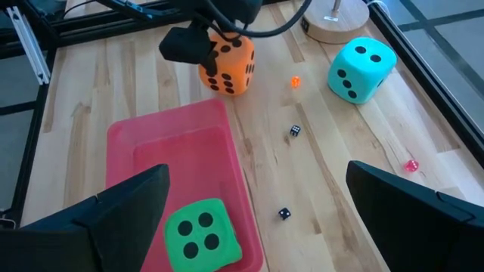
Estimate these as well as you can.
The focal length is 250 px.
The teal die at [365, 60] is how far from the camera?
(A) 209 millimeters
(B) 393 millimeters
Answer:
B
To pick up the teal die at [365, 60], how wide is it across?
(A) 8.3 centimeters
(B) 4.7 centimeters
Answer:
A
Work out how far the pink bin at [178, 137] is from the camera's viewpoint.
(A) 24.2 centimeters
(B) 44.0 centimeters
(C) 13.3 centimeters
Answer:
B
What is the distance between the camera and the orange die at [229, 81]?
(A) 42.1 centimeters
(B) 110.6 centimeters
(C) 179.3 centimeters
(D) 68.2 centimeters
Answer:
A
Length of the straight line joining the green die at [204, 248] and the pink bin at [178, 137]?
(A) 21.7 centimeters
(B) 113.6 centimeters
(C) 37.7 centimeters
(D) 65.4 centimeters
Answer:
A
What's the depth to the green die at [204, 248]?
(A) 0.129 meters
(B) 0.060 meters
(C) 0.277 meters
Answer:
C
